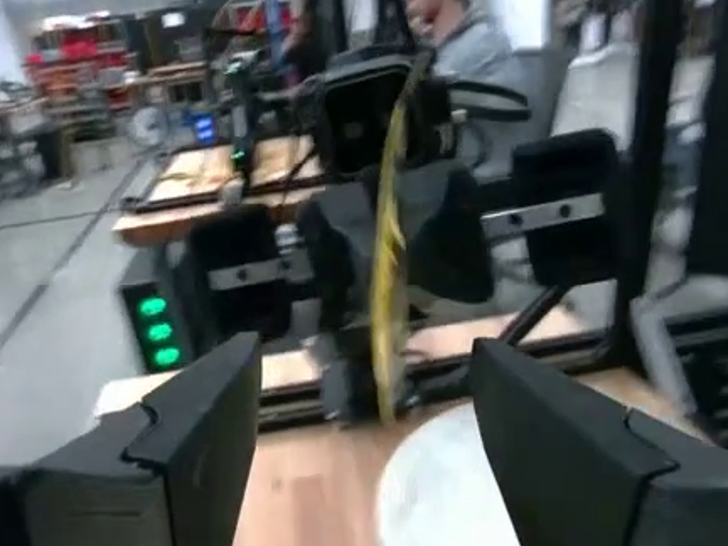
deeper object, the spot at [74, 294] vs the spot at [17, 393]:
spot at [74, 294]
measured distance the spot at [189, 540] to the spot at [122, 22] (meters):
6.24
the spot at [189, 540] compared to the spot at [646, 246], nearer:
spot at [189, 540]
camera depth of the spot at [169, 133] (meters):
5.37
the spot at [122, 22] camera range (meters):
5.25
